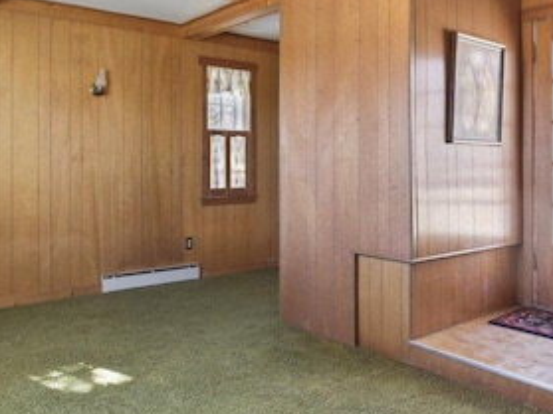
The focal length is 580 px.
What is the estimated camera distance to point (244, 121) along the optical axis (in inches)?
236

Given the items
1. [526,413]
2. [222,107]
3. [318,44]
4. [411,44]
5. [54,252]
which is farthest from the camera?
[222,107]

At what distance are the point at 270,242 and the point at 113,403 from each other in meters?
3.54

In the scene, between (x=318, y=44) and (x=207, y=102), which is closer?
(x=318, y=44)

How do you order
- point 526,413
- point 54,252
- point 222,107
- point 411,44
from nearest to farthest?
1. point 526,413
2. point 411,44
3. point 54,252
4. point 222,107

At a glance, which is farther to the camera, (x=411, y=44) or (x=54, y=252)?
(x=54, y=252)

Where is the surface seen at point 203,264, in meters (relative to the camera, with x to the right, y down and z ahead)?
(-0.70, 0.54, 5.78)

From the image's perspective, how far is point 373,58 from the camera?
3362mm

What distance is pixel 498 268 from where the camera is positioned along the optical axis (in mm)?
3834

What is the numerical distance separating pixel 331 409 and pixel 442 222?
1.29 metres

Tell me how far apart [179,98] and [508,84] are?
302 cm

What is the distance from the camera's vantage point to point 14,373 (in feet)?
10.6

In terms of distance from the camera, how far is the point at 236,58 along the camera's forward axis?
5893mm

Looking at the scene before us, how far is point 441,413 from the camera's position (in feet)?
8.73

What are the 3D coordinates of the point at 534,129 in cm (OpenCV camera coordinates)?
(176, -53, 385)

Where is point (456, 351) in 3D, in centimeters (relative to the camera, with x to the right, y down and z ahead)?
(95, 75, 308)

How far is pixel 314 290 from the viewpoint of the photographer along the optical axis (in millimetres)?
3868

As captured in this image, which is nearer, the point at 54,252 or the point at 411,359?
the point at 411,359

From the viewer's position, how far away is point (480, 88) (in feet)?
11.6

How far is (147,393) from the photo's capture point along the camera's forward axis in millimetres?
2944

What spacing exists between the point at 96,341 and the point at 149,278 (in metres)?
1.62

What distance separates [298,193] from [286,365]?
1.19 metres

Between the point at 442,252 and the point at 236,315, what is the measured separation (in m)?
1.63
